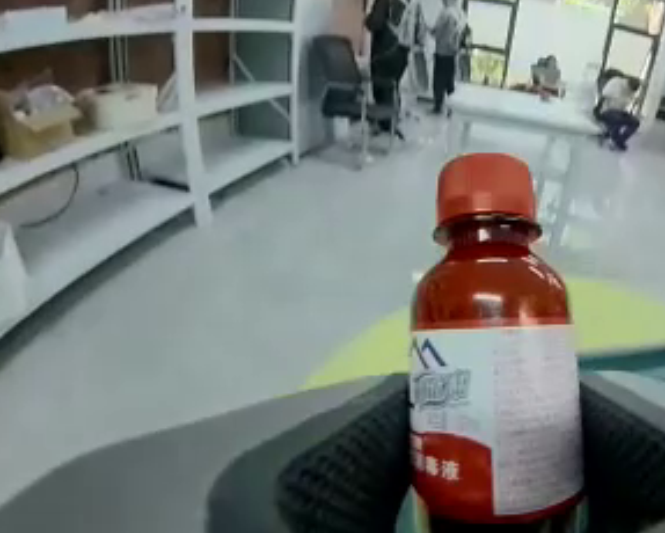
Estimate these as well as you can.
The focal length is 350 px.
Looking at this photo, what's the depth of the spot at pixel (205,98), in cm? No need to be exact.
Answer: The depth is 191 cm.
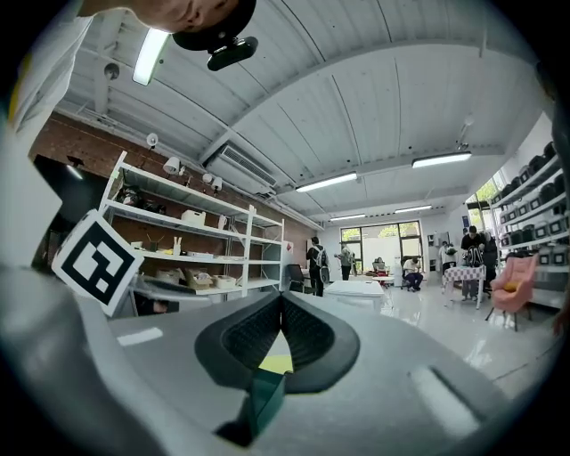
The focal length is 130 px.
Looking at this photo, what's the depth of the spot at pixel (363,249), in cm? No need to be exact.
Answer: The depth is 457 cm.
